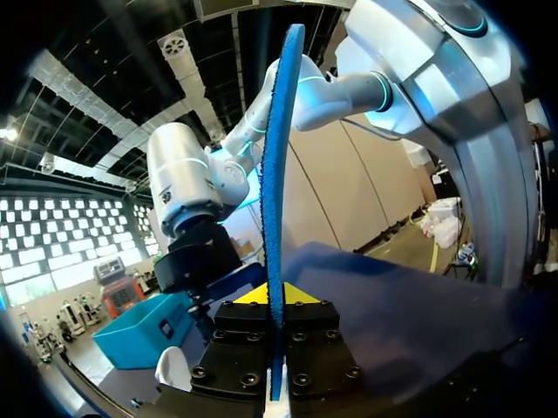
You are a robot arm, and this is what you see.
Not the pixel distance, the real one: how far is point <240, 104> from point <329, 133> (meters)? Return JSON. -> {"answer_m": 4.334}
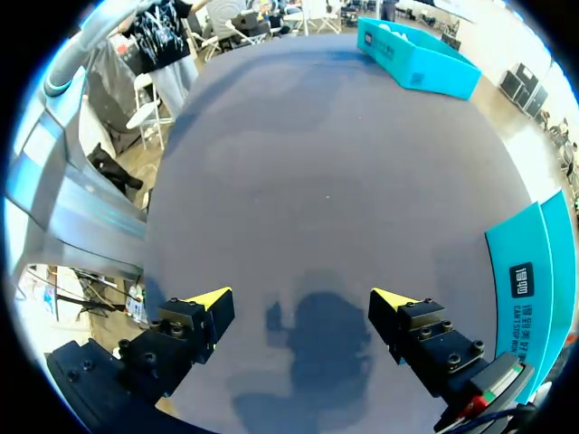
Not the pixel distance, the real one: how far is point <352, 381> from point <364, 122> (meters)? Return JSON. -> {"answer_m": 0.440}
